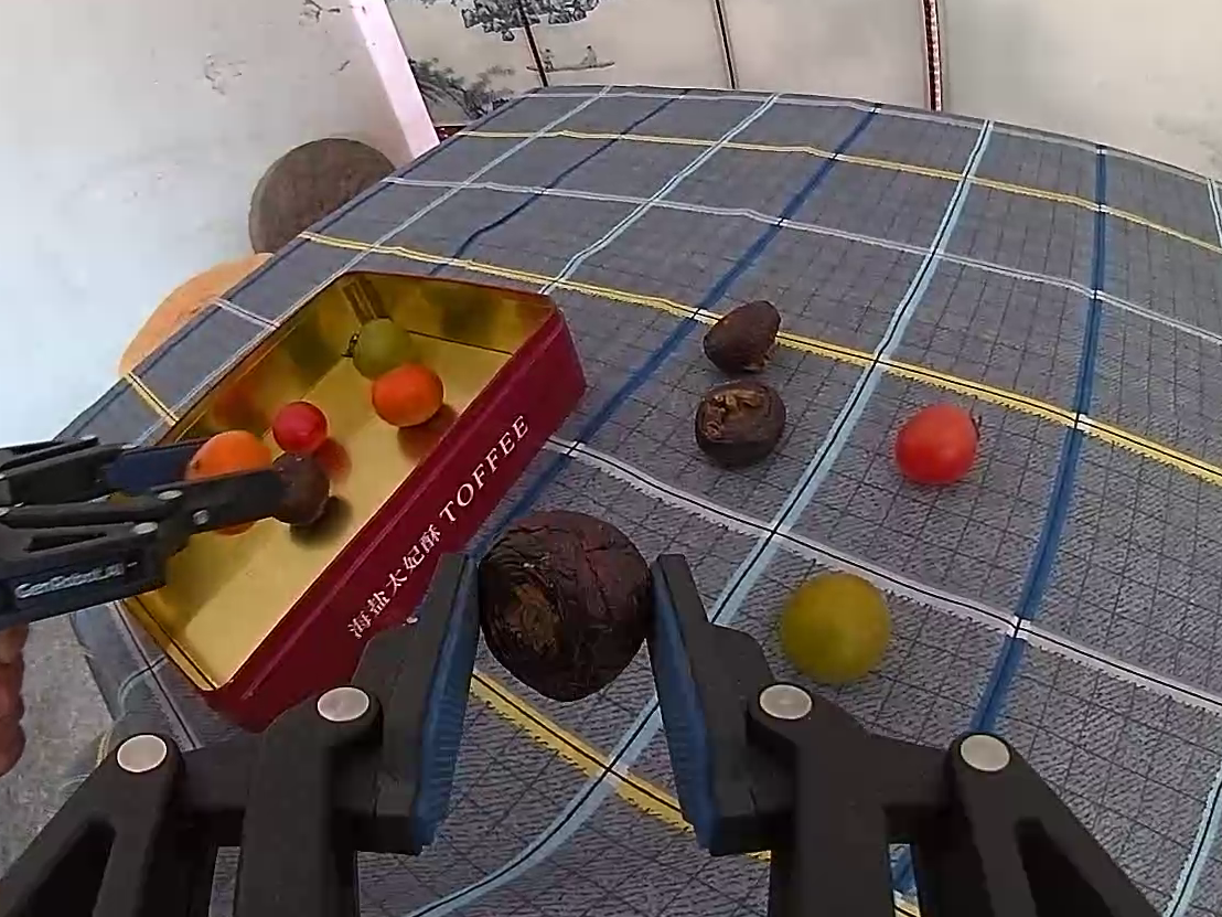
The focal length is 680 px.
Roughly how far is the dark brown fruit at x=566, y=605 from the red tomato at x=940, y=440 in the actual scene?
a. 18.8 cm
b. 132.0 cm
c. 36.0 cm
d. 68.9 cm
a
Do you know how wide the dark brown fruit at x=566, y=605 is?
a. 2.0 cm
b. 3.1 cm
b
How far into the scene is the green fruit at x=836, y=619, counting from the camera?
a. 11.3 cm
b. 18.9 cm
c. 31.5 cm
b
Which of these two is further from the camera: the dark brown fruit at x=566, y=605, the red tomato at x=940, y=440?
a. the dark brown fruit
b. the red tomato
b
